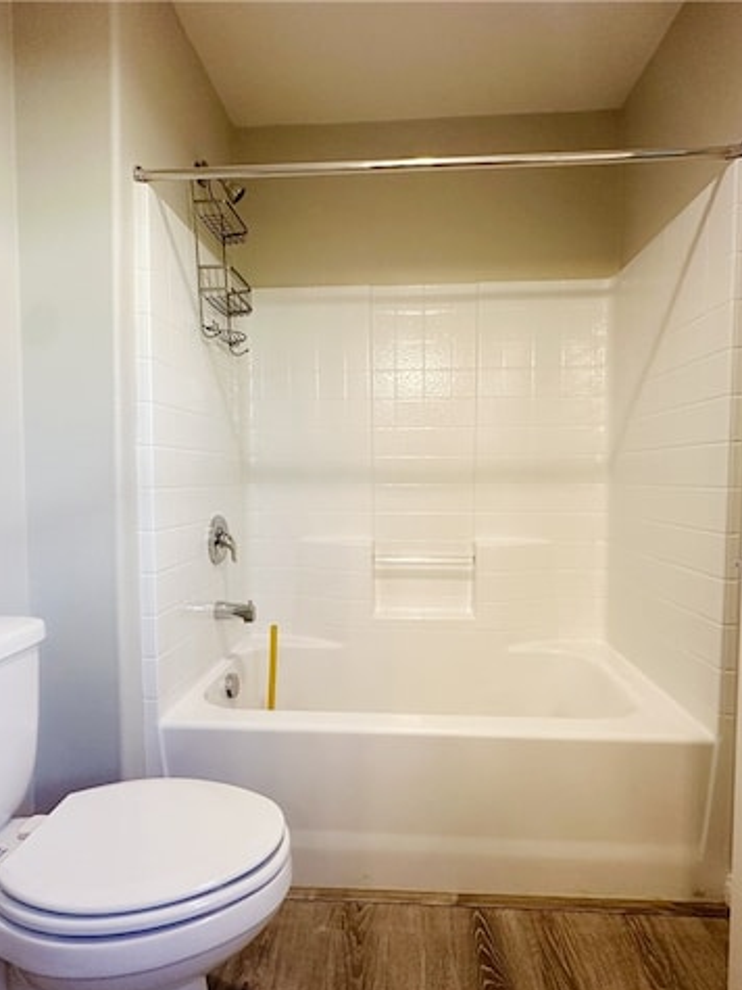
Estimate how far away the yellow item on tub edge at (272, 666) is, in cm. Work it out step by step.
Endpoints: (273, 622), (271, 710)
Physical size ≈ 31.1 cm
Size in the image = √((273 − 271)² + (710 − 622)²) = 88 px
Focal length ≈ 530 px
Distance from the camera = focal length × physical size / size in the image = 530 × 31.1 / 88 = 187.3 cm
